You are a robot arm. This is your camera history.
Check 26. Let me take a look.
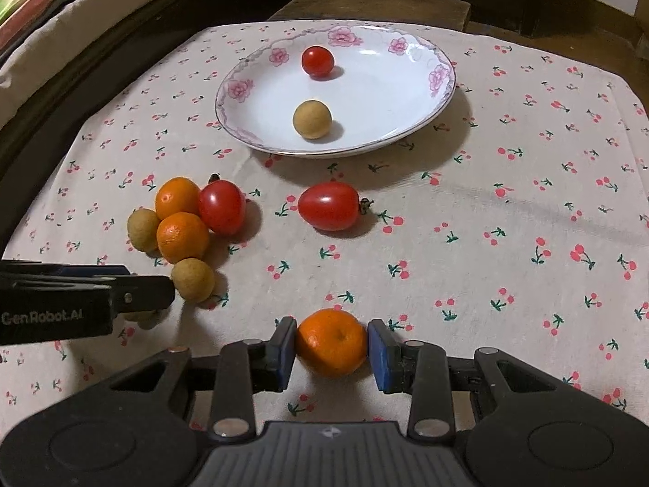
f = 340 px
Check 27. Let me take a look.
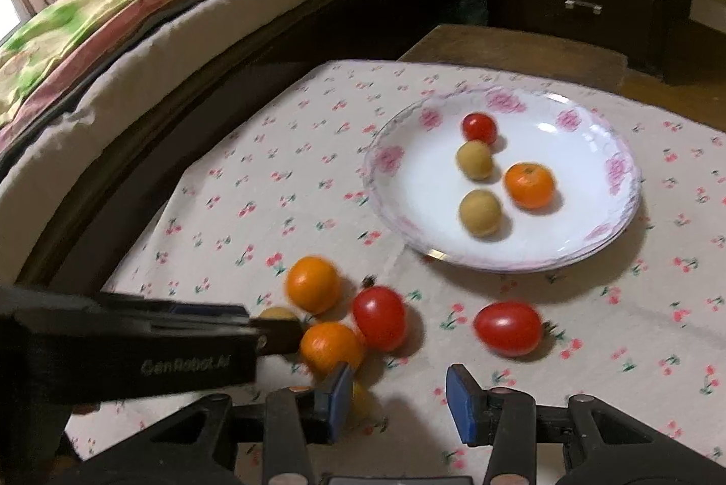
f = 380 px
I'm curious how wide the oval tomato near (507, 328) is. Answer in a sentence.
In reality, the oval tomato near (507, 328) is 36 millimetres wide.
